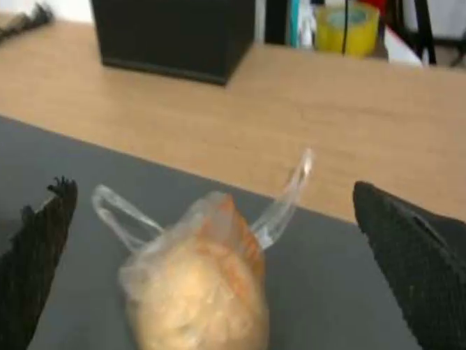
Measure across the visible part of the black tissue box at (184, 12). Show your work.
True size ≈ 23.2 cm
Edge pixels: (92, 12), (254, 12)
Size in the image = 254 − 92 = 162 px
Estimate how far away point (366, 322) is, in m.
0.218
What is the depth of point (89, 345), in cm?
22.8
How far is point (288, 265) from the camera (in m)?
0.252
